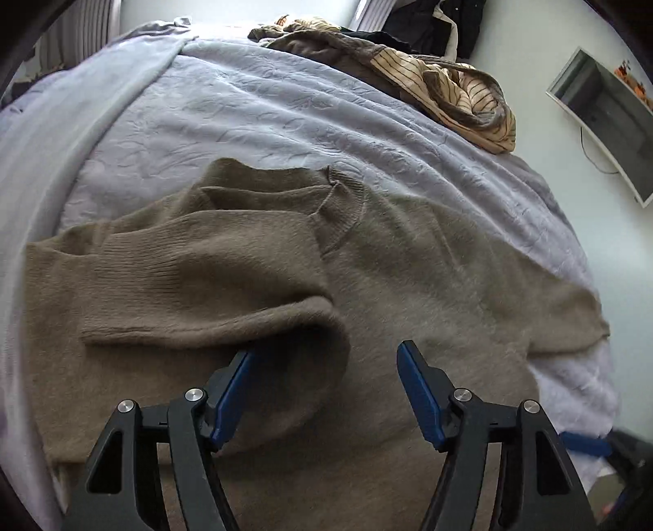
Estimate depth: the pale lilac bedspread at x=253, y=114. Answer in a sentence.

The pale lilac bedspread at x=253, y=114 is at a depth of 9.1 inches.

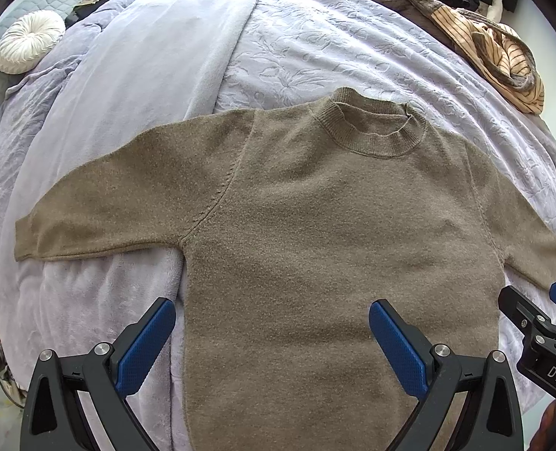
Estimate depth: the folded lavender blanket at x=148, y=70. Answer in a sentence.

The folded lavender blanket at x=148, y=70 is at a depth of 10.8 inches.

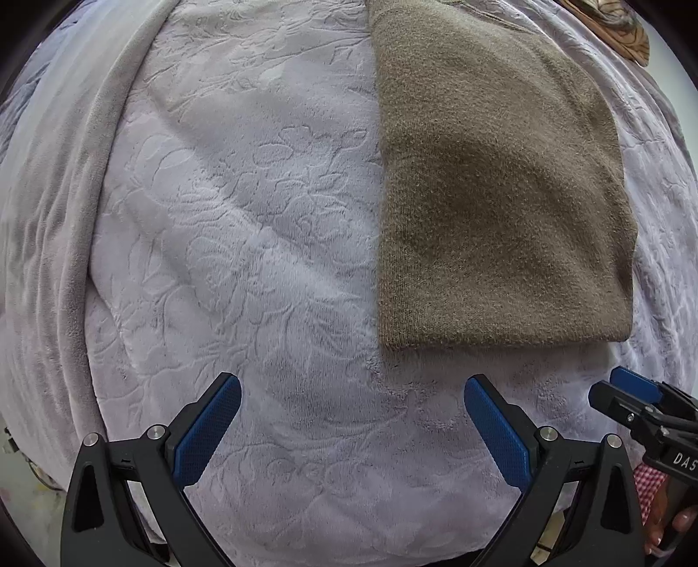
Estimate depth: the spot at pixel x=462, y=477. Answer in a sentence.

The spot at pixel x=462, y=477 is at a depth of 8.4 inches.

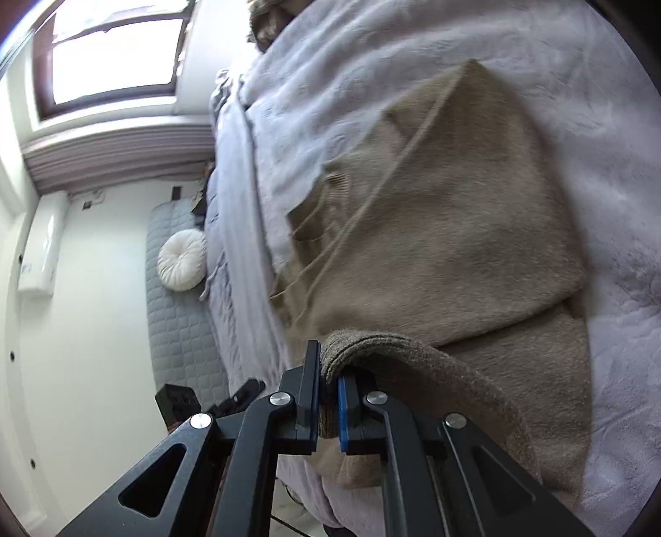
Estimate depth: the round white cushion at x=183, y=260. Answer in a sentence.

The round white cushion at x=183, y=260 is at a depth of 48.0 inches.

